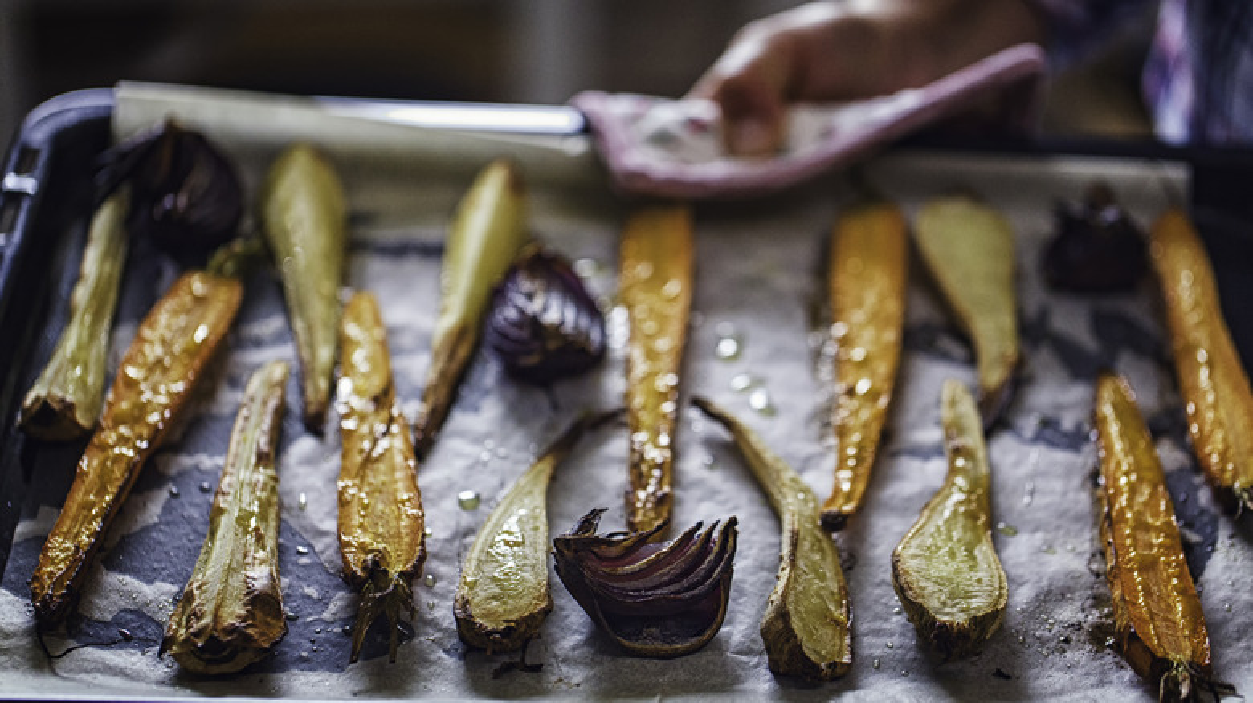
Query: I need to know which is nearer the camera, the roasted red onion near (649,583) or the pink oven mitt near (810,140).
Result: The roasted red onion.
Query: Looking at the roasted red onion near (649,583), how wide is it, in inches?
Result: 2.1 in.
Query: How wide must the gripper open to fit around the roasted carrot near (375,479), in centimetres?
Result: 2.6 cm.
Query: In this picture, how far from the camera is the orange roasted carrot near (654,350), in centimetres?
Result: 66.9 cm.
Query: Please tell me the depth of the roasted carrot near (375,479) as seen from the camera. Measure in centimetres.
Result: 60.9 cm.
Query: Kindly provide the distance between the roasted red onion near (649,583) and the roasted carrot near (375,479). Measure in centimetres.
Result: 10.6 cm.
